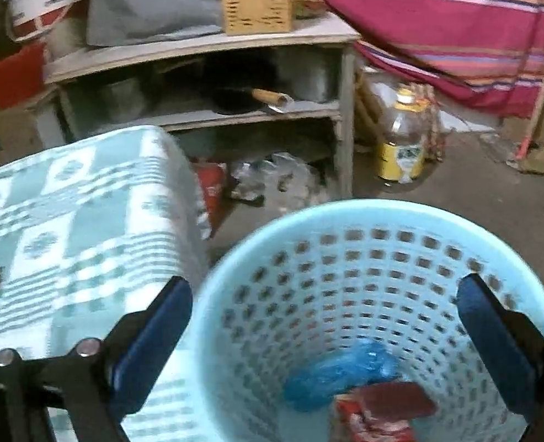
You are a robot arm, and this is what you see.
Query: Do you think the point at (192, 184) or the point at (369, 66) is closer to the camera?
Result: point at (192, 184)
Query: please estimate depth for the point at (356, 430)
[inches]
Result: 12
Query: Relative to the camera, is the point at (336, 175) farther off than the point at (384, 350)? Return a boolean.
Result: true
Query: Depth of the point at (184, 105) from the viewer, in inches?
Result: 35
